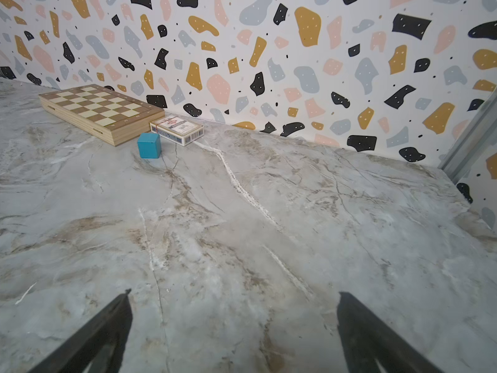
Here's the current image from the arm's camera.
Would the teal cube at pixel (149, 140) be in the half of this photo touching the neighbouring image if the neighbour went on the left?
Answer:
Yes.
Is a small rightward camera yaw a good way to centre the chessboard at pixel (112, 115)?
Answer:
No.
